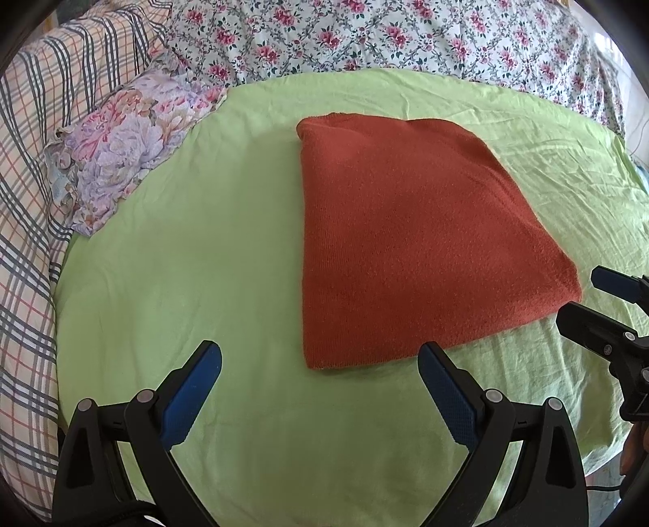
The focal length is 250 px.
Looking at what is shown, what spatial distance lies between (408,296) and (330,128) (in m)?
0.22

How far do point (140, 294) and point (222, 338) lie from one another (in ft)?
0.40

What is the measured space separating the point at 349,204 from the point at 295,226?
6.5 centimetres

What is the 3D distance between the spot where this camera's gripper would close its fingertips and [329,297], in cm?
3.2

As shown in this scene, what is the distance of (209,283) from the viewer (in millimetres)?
207

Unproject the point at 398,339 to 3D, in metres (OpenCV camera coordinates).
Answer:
(0.046, 0.041, 0.139)

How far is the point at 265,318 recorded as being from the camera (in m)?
0.18

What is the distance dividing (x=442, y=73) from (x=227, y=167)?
19.47 inches

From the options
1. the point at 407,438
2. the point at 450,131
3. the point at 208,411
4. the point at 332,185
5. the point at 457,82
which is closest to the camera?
the point at 407,438

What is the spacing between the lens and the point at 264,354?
16.5 centimetres

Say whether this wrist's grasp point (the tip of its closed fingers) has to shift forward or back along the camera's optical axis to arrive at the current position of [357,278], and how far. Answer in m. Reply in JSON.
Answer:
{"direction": "forward", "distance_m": 0.026}

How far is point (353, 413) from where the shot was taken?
0.447ft

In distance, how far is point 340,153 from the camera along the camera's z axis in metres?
0.23

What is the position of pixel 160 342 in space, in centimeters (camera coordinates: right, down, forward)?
(-13.9, 6.1, 17.8)

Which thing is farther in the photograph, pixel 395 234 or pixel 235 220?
pixel 235 220

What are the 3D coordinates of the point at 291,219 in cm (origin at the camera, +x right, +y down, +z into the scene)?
(-2.8, -5.0, 23.6)

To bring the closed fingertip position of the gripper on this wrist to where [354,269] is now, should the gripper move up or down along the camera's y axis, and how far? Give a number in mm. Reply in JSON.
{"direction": "up", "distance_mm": 36}

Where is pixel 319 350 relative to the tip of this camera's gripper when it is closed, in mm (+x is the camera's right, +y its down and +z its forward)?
(-1, 13, 14)

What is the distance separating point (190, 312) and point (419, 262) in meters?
0.18

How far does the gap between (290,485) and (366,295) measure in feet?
0.44

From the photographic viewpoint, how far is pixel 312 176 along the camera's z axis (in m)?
0.21

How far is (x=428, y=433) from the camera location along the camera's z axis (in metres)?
0.12

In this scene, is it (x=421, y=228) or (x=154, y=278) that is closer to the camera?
(x=421, y=228)

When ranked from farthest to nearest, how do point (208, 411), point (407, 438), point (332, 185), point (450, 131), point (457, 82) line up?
1. point (457, 82)
2. point (450, 131)
3. point (332, 185)
4. point (208, 411)
5. point (407, 438)

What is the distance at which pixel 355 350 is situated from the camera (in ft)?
0.46

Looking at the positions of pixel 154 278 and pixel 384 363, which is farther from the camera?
pixel 154 278

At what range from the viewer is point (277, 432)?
13.4 cm
